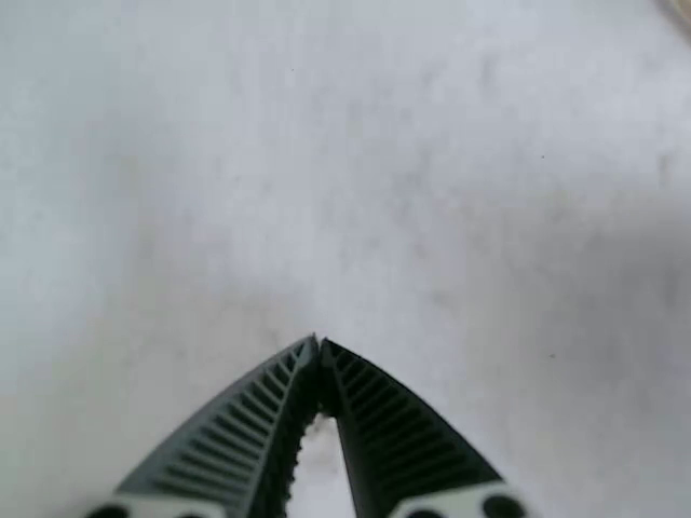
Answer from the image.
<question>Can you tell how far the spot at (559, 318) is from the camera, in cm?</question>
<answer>15.1 centimeters</answer>
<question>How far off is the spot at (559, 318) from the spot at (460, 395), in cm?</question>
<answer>3.9 centimeters</answer>
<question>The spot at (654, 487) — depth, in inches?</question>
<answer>5.5 inches</answer>
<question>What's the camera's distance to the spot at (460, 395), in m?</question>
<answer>0.152 meters</answer>
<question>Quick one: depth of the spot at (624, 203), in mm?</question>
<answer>153 millimeters</answer>
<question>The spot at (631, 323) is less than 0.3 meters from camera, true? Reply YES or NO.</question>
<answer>YES</answer>
